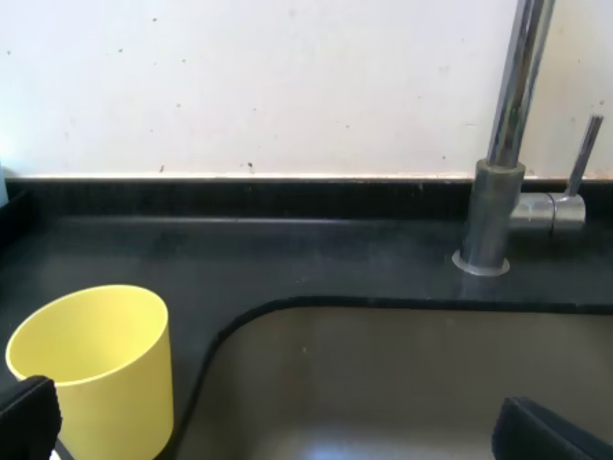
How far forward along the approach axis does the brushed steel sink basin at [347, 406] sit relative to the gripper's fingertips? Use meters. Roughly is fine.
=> Estimated 0.21 meters.
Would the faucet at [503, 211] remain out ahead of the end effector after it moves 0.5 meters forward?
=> No.
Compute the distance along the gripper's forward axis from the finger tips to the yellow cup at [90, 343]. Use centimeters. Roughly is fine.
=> Still 13 centimeters.
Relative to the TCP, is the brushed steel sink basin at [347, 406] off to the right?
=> Yes.
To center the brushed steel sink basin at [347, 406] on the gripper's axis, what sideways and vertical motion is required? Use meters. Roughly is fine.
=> It's 0.06 meters right and 0.23 meters down in the gripper's frame.
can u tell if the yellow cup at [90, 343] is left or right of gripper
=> Should be left.
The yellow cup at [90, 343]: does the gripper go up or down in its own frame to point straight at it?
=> In the end effector's frame, the vertical direction toward the yellow cup at [90, 343] is down.
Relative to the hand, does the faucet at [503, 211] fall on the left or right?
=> Confirmed: right.
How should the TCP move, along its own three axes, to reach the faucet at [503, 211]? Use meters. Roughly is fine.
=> In the end effector's own frame, reaching the faucet at [503, 211] takes a move of 0.18 meters right, 0.07 meters down and 0.27 meters forward.
